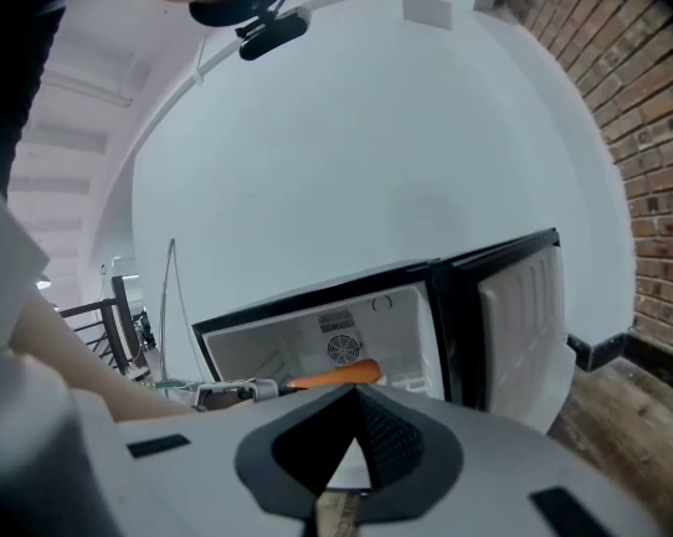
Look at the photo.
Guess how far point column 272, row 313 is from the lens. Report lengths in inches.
9.8 in
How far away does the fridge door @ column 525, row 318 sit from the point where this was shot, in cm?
19.1 cm
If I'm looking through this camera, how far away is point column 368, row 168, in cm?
55.8 cm
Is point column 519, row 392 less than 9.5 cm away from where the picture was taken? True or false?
False
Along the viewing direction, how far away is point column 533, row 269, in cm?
19.6 cm
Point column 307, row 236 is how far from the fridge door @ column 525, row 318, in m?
0.607 m
